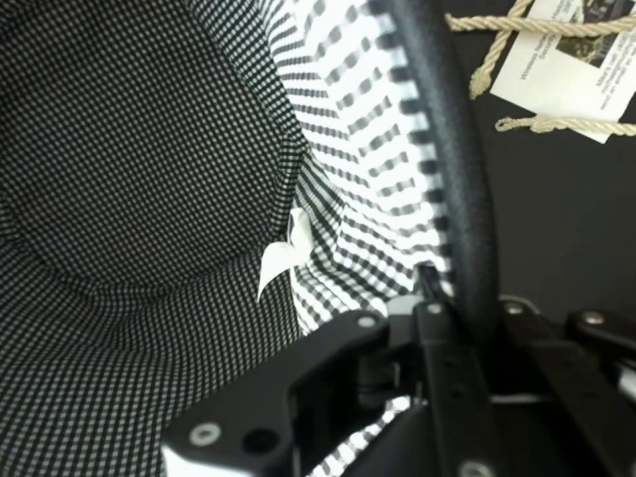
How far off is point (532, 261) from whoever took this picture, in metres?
0.53 m
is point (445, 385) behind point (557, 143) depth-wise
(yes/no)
no
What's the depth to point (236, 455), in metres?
0.08 m
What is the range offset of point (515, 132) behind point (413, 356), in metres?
0.38 m
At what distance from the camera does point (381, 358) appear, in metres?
0.12 m
